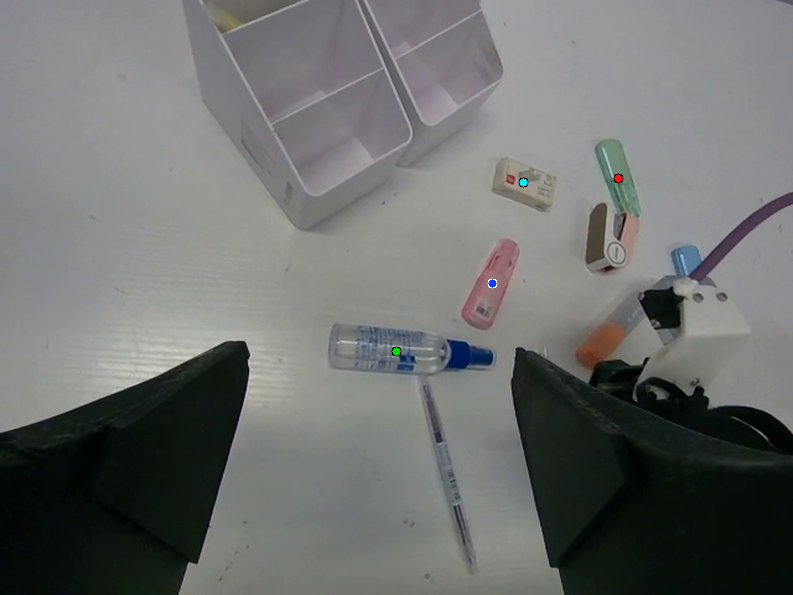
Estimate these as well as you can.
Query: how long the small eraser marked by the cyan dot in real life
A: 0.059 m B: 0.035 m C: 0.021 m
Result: A
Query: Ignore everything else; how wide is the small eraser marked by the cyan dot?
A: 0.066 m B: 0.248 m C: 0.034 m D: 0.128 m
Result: C
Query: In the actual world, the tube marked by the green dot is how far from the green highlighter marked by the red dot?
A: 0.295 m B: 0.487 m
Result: A
